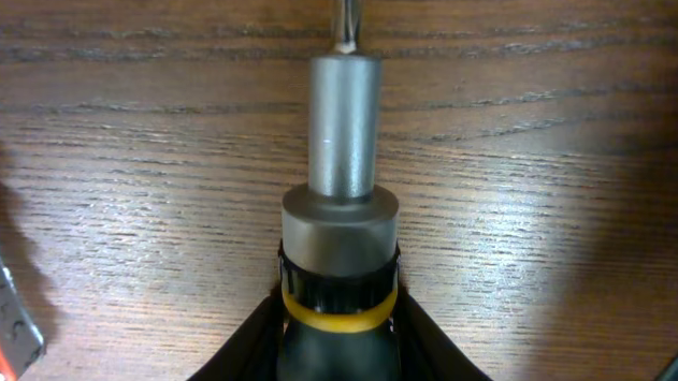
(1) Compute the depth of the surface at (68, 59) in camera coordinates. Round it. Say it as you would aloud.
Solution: Seven centimetres.
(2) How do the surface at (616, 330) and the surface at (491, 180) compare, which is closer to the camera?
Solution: The surface at (491, 180).
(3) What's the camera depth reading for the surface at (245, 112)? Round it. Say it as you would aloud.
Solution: Seven centimetres.
